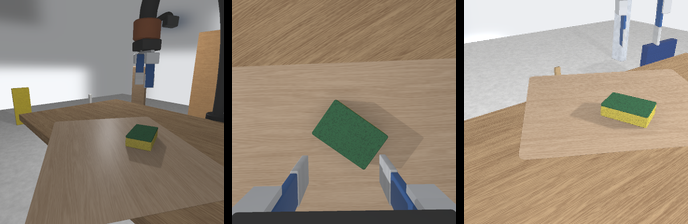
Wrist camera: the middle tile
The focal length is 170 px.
<question>depth from camera for the sponge
Roughly is fine.</question>
<answer>11 in</answer>
